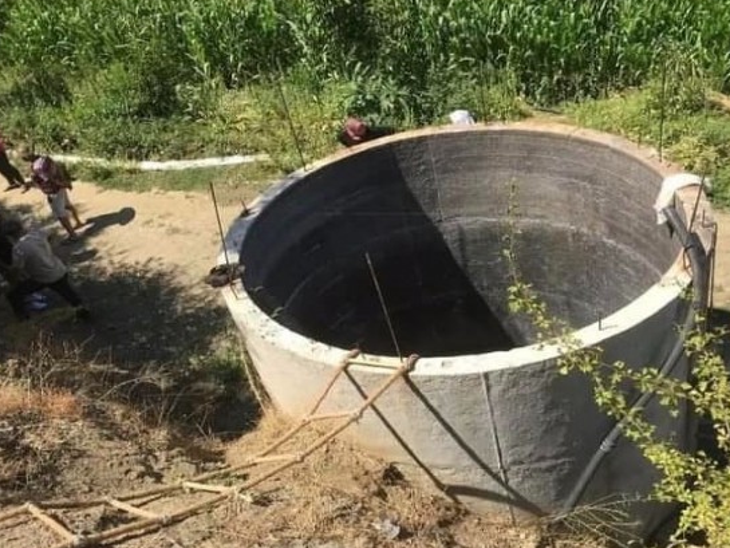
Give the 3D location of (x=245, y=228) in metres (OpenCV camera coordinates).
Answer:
(-0.81, -0.31, 5.98)

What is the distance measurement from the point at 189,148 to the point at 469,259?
4175mm

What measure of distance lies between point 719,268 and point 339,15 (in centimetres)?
521

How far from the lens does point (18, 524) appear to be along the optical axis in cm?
452

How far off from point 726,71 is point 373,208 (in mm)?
4830

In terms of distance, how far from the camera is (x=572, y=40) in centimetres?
993

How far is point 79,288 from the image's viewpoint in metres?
8.34

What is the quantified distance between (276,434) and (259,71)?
21.6 feet

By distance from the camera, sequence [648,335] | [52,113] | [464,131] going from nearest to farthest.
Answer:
[648,335] → [464,131] → [52,113]

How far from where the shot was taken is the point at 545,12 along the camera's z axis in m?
10.1

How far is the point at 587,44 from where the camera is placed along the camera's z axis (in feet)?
32.8

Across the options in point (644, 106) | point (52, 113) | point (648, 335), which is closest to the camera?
point (648, 335)

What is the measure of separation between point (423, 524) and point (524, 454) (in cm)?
70

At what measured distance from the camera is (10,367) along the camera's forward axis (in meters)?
6.13

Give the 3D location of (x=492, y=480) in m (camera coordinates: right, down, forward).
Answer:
(0.74, 1.20, 5.12)

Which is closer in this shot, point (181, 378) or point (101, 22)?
point (181, 378)

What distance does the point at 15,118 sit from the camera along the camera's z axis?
35.7 ft

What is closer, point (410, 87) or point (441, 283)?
point (441, 283)

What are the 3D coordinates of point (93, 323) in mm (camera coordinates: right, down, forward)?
(-2449, 446, 7806)

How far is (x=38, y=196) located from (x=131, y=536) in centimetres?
633

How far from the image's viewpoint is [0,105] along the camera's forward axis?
36.9ft

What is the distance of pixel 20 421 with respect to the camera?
5321 millimetres

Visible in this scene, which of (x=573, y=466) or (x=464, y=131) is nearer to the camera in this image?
(x=573, y=466)
